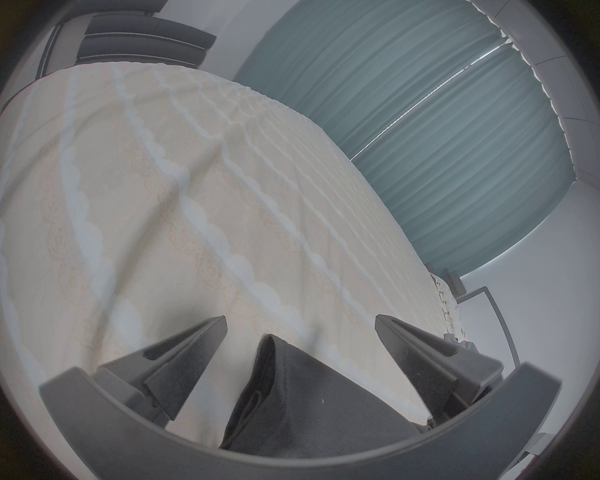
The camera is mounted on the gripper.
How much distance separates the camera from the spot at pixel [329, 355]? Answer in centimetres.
12.5 cm
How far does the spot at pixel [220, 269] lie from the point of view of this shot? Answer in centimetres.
10.3 cm
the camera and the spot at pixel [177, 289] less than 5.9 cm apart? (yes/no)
no
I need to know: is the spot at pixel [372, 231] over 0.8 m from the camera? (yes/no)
no
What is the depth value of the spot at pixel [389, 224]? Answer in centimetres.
67.3 cm
